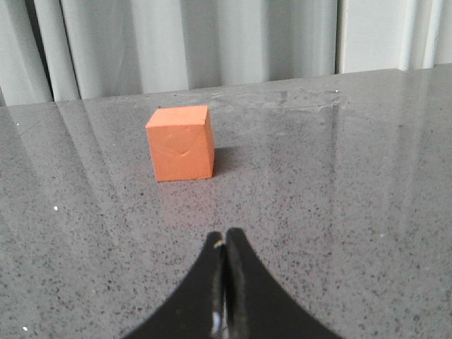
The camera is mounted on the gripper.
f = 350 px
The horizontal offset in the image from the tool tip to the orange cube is 5 centimeters to the left.
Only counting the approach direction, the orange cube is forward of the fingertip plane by 24 centimeters.
